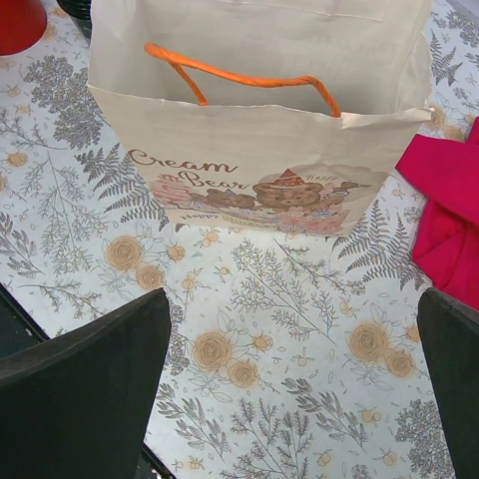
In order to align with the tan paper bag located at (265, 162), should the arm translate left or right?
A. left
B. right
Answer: A
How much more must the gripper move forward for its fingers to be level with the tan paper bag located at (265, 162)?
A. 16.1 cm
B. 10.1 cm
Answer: A
